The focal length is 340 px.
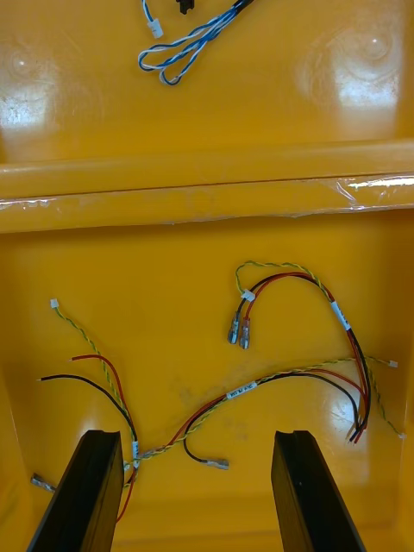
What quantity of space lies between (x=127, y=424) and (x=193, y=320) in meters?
0.10

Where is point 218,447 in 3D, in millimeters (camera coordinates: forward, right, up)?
(262, 15, -133)

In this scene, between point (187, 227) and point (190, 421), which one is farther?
point (190, 421)

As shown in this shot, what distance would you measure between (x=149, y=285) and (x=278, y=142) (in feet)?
0.40

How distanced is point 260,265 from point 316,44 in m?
0.14

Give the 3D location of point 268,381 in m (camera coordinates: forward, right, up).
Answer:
(0.249, 0.051, -0.078)

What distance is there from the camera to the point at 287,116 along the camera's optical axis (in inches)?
8.10

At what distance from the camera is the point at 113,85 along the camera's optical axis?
0.652 ft

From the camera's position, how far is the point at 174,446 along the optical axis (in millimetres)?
260

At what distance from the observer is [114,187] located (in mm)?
153

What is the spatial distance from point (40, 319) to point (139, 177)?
13.7cm

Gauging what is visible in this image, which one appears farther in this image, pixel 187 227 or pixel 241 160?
pixel 187 227

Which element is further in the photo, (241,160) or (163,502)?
(163,502)

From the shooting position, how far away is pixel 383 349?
0.25 m

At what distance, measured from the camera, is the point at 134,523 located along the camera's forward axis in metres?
0.28

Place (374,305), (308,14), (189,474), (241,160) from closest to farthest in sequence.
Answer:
(241,160) → (308,14) → (374,305) → (189,474)

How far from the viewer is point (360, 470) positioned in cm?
27.3

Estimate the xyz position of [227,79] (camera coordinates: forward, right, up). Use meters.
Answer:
(0.200, 0.016, 0.116)

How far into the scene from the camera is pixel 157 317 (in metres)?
0.23

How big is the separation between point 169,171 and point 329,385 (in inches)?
7.72

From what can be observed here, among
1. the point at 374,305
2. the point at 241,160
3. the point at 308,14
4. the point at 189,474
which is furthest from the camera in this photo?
the point at 189,474

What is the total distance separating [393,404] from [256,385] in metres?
0.11

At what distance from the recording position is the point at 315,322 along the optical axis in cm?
23.9
